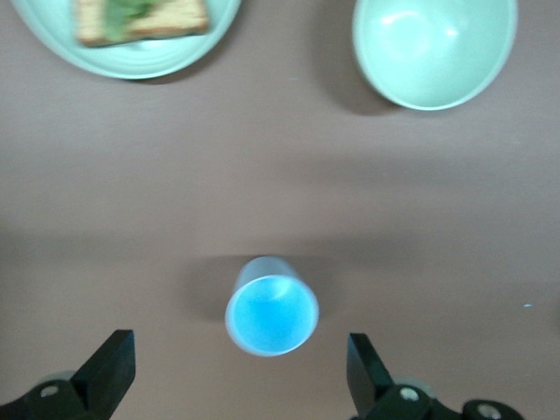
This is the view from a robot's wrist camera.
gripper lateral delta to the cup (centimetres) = 1.9 right
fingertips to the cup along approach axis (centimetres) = 21.7
